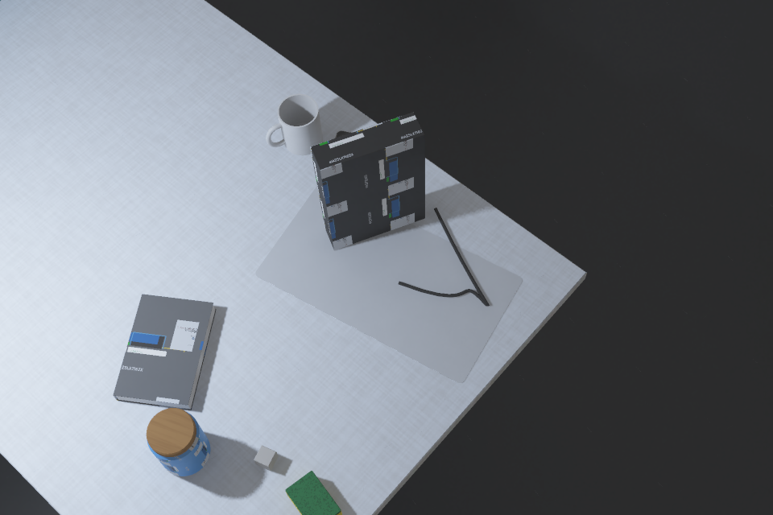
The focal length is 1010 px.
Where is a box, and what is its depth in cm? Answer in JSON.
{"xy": [371, 180], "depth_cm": 177.8}
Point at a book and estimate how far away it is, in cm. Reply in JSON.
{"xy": [165, 352], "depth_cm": 182.9}
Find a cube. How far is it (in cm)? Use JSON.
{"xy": [266, 458], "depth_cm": 173.0}
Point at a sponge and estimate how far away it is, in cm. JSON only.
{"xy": [312, 496], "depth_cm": 169.3}
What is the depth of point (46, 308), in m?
1.910
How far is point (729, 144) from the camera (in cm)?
301.3
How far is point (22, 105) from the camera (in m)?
2.135
